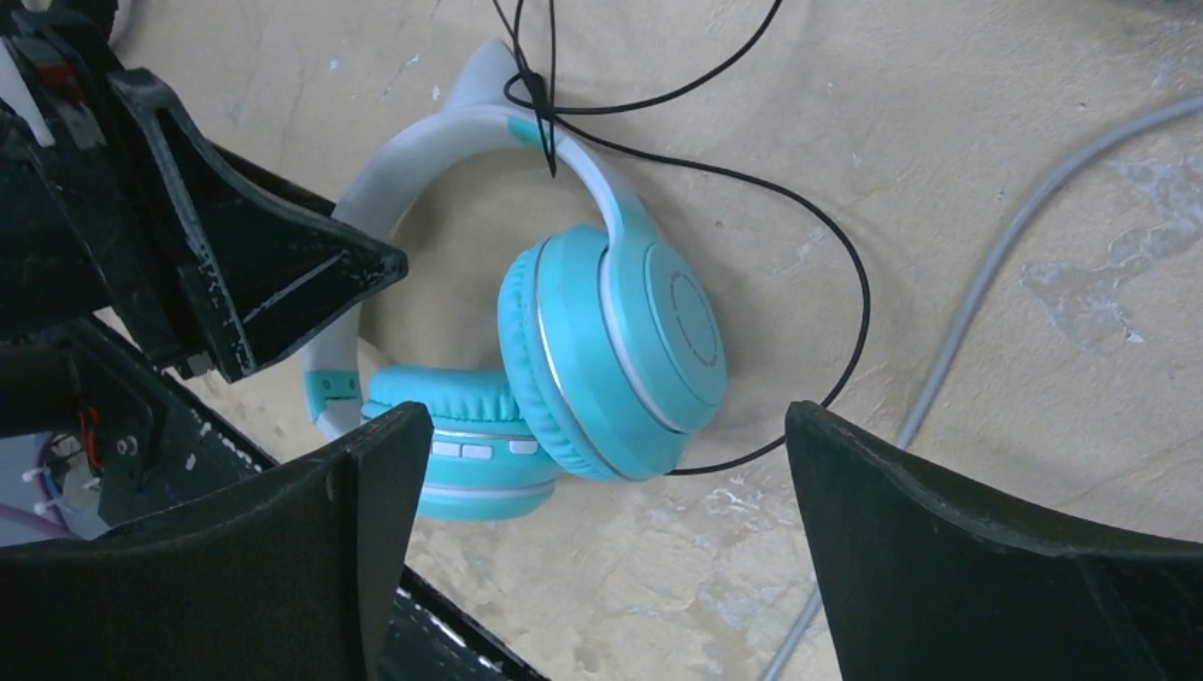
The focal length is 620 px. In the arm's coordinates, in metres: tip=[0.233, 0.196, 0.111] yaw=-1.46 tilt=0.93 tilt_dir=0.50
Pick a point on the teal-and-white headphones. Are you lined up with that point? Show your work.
Teal-and-white headphones: pixel (603, 396)
Where the gripper would land if lowered vertically: (674, 392)
Error right in the image ≈ -0.017 m
Error up in the image ≈ 0.000 m
Image right, in the arm's axes = (cos(yaw), sin(yaw)) = (cos(-1.46), sin(-1.46)) = (0.111, -0.994)
Image up, in the arm's axes = (-sin(yaw), cos(yaw)) = (0.994, 0.111)
Move = error right * image right + error up * image up = -0.017 * (0.111, -0.994) + 0.000 * (0.994, 0.111) = (-0.002, 0.017) m
New position = tip + move = (0.233, 0.196) + (-0.002, 0.017) = (0.231, 0.213) m
Length of the move = sqrt((-0.002)^2 + 0.017^2) = 0.017 m
Lined up (within 0.02 m)? 0.017 < 0.02, so yes
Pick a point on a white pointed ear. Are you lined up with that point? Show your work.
White pointed ear: pixel (490, 67)
Where the gripper would land if lowered vertically: (674, 392)
Error right in the image ≈ -0.108 m
Error up in the image ≈ 0.135 m
Image right, in the arm's axes = (cos(yaw), sin(yaw)) = (cos(-1.46), sin(-1.46)) = (0.111, -0.994)
Image up, in the arm's axes = (-sin(yaw), cos(yaw)) = (0.994, 0.111)
Move = error right * image right + error up * image up = -0.108 * (0.111, -0.994) + 0.135 * (0.994, 0.111) = (0.122, 0.122) m
New position = tip + move = (0.233, 0.196) + (0.122, 0.122) = (0.355, 0.318) m
Length of the move = sqrt(0.122^2 + 0.122^2) = 0.173 m
Lined up (within 0.02 m)? 0.173 >= 0.02, so no
